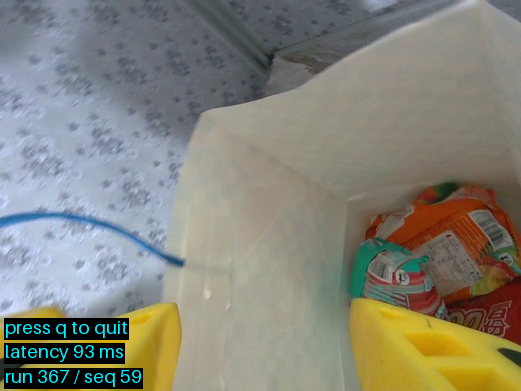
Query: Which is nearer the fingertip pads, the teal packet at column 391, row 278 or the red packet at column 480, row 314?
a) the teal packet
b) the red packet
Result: a
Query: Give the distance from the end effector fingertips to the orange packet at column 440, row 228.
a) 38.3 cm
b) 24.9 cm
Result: b
